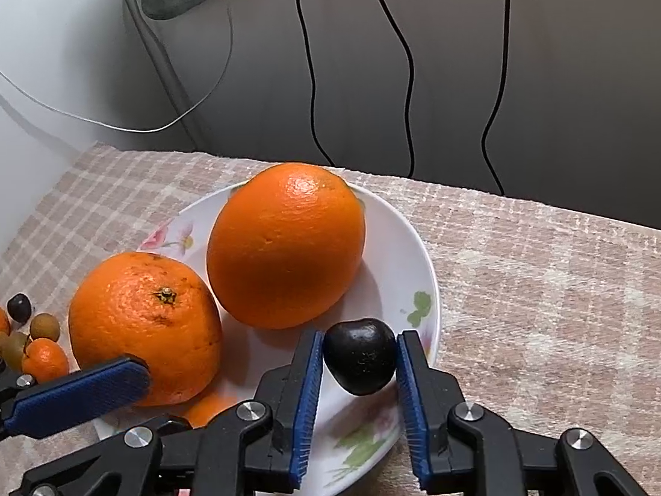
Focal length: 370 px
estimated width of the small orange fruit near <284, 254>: 7.3 cm
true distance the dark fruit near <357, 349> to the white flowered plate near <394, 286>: 5.2 cm
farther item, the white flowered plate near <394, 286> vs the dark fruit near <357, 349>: The white flowered plate
